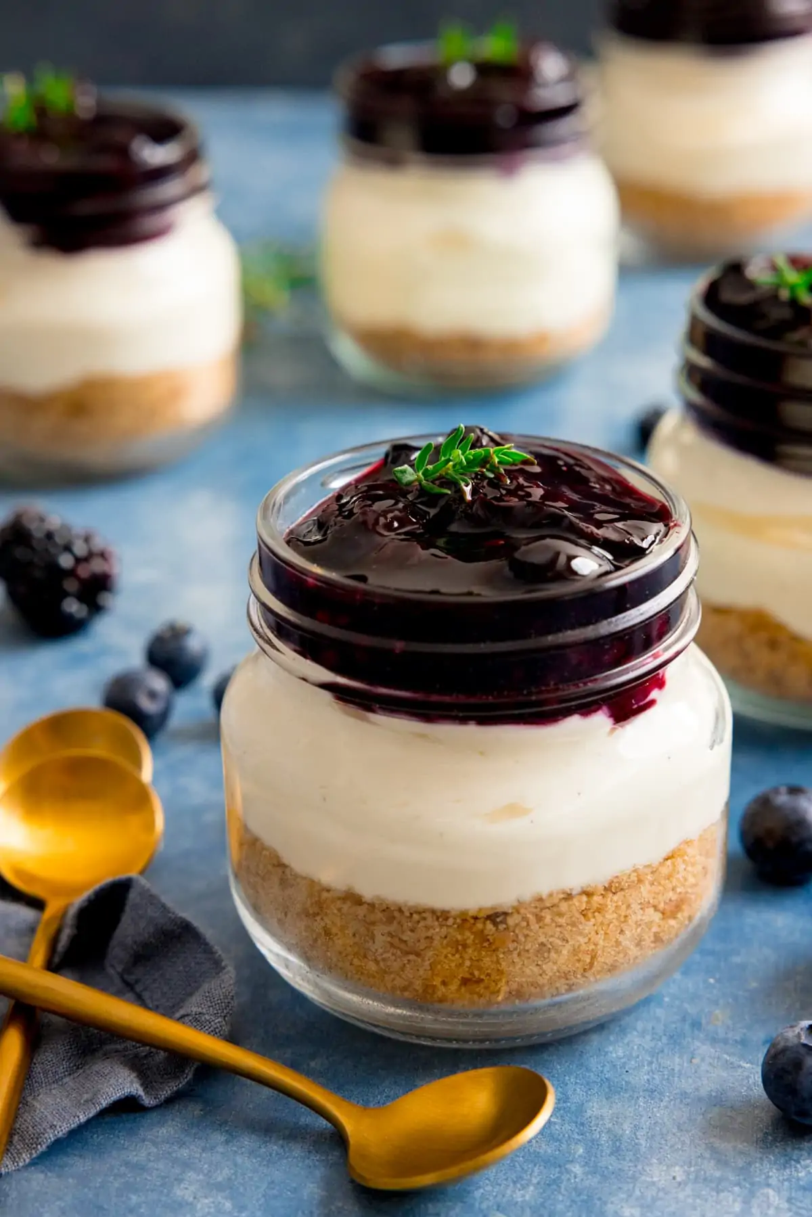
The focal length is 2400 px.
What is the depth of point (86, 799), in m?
0.447
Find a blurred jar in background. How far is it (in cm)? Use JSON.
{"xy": [466, 220], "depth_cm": 62.0}
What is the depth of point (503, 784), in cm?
37.2
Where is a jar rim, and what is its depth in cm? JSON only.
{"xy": [472, 628], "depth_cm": 36.4}
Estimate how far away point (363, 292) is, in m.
0.642
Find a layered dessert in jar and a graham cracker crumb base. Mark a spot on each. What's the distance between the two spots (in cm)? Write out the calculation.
Layered dessert in jar: at (475, 739), depth: about 37.0 cm
Graham cracker crumb base: at (481, 935), depth: about 37.8 cm
Difference in the image plane: about 3.1 cm
Depth difference = 37.8 - 37.0 = 0.8 cm
Distance = sqrt(difference in the image plane^2 + depth difference^2) = sqrt(3.1^2 + 0.8^2) = 3.2 cm
